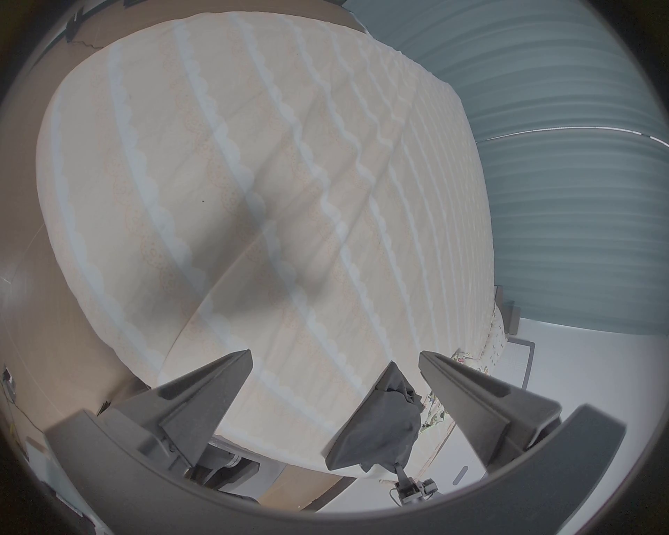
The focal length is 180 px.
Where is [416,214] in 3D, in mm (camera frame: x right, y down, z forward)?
(151, -95, 302)

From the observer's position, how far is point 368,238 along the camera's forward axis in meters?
0.232

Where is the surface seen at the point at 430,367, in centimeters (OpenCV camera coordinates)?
(4.7, 4.9, 7.5)

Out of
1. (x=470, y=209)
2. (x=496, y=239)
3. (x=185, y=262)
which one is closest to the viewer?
(x=185, y=262)

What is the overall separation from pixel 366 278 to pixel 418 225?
0.534 ft

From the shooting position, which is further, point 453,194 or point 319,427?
point 453,194

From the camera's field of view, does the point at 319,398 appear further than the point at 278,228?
Yes

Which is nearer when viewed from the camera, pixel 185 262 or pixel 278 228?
pixel 185 262

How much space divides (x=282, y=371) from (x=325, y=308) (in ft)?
0.274

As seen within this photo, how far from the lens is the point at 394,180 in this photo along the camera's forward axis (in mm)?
258

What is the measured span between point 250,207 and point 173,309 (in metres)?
0.106

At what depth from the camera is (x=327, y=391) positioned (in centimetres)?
21.1

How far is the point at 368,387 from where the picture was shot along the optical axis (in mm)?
261

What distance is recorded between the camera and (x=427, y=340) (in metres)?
0.374

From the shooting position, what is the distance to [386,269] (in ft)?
0.849

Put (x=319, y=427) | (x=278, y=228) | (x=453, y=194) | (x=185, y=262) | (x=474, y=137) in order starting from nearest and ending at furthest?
(x=185, y=262) < (x=278, y=228) < (x=319, y=427) < (x=453, y=194) < (x=474, y=137)

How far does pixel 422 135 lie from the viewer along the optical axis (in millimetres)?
322

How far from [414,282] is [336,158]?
0.240 m

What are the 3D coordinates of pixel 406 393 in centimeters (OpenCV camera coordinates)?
(15.1, 26.0, 31.2)

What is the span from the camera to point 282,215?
161mm

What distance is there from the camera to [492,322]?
3.600ft

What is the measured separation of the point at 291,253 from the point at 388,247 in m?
0.149

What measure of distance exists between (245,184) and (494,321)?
1.726 m
